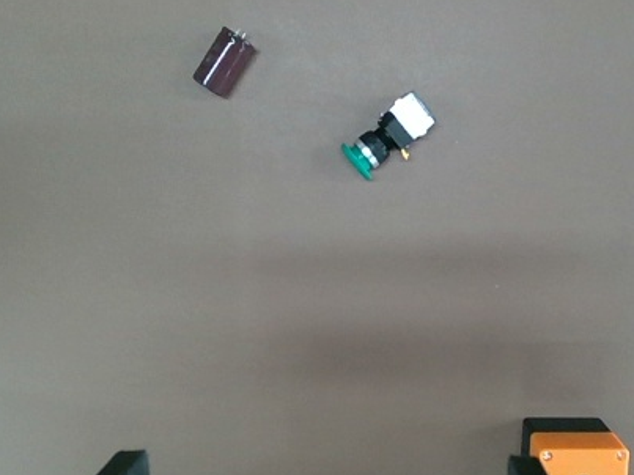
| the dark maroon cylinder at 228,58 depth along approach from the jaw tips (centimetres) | 36 |
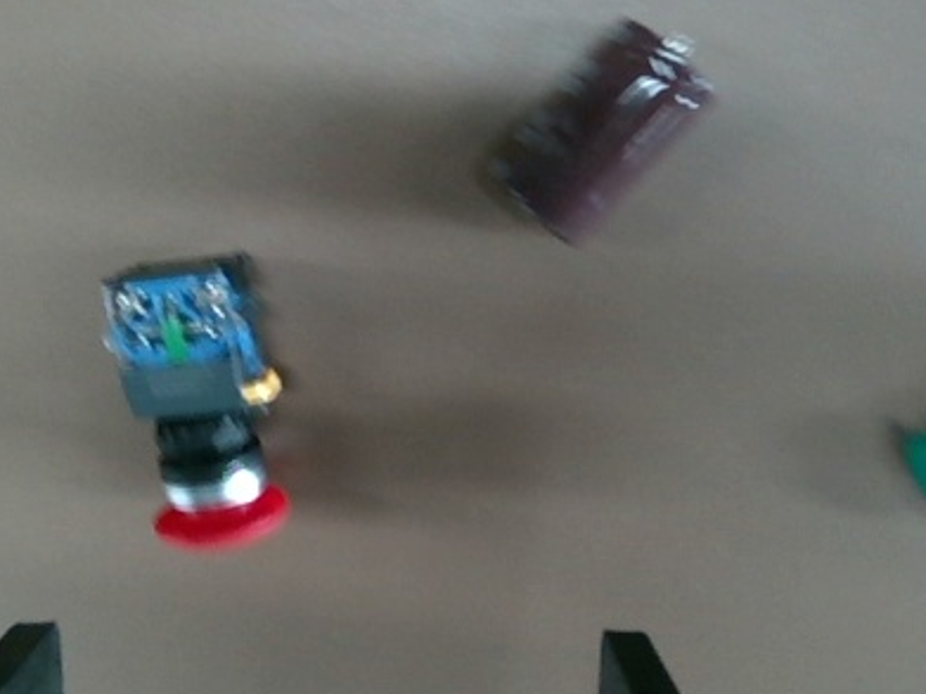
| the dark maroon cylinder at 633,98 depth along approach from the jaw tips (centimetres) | 7 |
